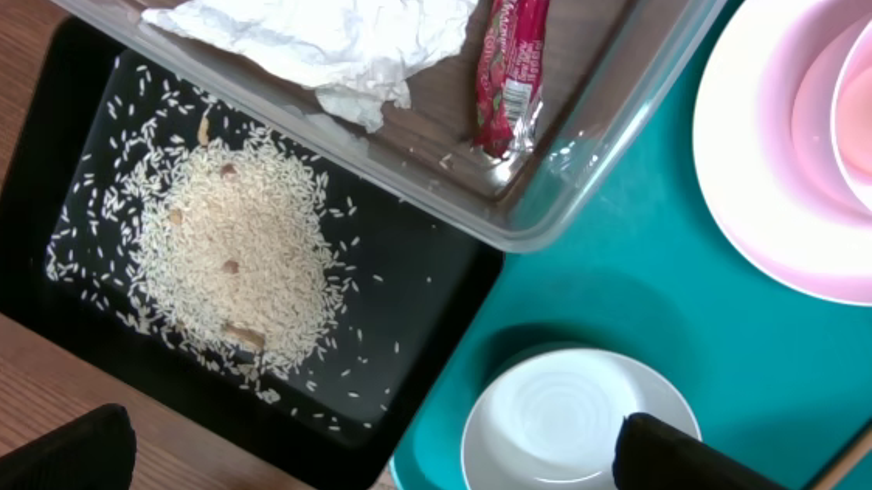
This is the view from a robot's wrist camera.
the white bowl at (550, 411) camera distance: 0.30m
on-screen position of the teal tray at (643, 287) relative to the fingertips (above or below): Above
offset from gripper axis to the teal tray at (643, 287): Right: 0.15m, then down: 0.07m
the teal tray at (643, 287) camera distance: 0.29m
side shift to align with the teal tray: Right: 0.15m
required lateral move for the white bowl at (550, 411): Right
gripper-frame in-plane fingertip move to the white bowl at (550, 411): Right: 0.10m, then down: 0.15m
